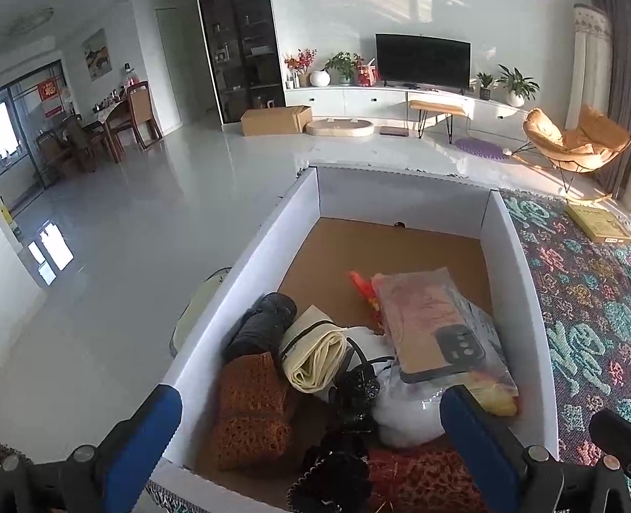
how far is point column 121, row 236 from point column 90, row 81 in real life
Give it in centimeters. Around 355.7 centimeters, point to point.
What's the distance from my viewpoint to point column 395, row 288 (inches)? Approximately 13.4 inches.
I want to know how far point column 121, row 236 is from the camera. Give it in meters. Its depth is about 1.875 meters.
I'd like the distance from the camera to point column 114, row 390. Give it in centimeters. It's about 99.5 centimeters away.
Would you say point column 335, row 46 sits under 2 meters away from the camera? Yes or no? No
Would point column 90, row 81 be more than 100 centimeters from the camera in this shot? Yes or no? Yes
